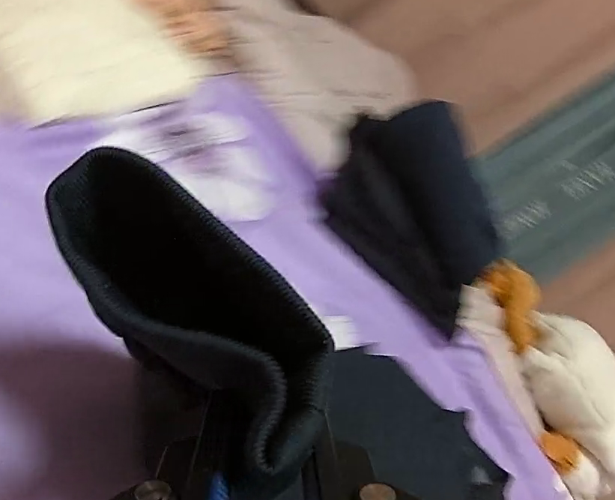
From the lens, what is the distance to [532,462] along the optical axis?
0.755m

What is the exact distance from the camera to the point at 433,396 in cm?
64.6

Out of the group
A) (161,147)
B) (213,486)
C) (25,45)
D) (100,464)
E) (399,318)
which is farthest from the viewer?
(399,318)

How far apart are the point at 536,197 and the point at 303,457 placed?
4.747 feet

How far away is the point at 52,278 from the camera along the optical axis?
29.7cm

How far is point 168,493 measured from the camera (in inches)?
2.75

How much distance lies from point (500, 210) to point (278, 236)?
105.3 cm

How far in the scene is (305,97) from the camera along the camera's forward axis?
771 millimetres

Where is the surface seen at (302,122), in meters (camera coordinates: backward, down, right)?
(-0.744, -0.211, -0.007)

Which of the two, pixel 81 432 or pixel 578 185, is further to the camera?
pixel 578 185

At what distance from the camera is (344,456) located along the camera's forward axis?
0.282ft

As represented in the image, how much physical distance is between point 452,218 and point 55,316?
1.902 ft

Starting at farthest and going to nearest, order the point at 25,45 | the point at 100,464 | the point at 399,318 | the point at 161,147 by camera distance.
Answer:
the point at 399,318 > the point at 161,147 > the point at 25,45 > the point at 100,464

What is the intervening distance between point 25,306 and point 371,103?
938mm

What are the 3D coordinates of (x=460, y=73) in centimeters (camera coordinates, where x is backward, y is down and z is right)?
(-129.1, -54.5, 47.2)

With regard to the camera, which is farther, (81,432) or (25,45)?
(25,45)

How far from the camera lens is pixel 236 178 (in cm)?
57.7

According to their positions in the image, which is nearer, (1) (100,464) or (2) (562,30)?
(1) (100,464)

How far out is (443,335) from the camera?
732 millimetres

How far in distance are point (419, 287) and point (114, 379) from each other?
1.688ft

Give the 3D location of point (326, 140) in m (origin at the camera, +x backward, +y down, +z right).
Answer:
(-0.762, -0.184, 0.033)

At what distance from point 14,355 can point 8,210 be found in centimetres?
11.6

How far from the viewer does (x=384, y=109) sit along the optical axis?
1099 millimetres
